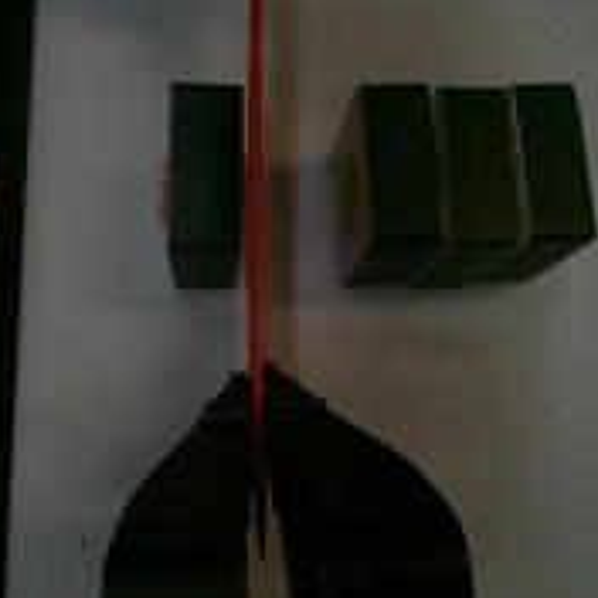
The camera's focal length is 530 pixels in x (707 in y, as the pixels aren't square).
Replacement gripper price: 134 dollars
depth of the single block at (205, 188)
around 12.3 centimetres
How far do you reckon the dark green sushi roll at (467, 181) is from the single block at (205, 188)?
around 6.2 centimetres
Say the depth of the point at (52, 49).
around 15.8 centimetres
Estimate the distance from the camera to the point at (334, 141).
around 16.4 centimetres
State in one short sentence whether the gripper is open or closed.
The gripper is closed on something it is holding.
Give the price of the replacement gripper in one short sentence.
The replacement gripper costs 134 dollars.
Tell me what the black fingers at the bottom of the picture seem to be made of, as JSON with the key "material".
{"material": "plastic"}
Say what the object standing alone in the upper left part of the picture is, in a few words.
a dark green block
